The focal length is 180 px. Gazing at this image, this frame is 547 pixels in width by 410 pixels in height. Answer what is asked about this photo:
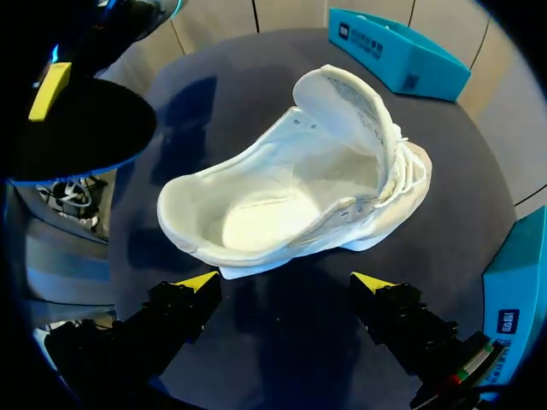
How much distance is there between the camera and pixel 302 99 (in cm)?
9.4

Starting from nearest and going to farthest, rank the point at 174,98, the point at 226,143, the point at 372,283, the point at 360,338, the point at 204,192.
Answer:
the point at 372,283, the point at 204,192, the point at 360,338, the point at 226,143, the point at 174,98

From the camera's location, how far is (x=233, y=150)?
24.6cm

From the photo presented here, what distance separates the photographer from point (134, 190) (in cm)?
24.2

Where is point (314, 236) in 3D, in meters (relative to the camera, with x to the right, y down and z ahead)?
(0.017, 0.016, 0.105)

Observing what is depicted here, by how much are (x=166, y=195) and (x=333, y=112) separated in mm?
115

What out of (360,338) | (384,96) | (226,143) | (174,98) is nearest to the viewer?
(360,338)

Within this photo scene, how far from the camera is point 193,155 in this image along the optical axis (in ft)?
0.825

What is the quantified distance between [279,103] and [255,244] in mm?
243

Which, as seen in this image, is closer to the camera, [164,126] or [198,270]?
[198,270]

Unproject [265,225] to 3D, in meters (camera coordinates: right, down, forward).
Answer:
(-0.019, 0.014, 0.171)

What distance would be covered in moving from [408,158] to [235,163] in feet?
0.511

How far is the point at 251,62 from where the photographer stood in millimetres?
345

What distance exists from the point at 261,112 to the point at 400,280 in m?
0.322

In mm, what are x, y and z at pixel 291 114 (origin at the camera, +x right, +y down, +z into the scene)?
(4, -66, 112)

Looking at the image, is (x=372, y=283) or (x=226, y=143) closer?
(x=372, y=283)

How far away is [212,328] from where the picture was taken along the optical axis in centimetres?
17.1

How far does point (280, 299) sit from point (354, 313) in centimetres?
8.5

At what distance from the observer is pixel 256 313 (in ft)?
0.578

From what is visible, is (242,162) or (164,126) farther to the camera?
(164,126)

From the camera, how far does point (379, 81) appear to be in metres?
0.297

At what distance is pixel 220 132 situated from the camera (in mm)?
261

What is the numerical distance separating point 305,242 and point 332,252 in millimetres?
96
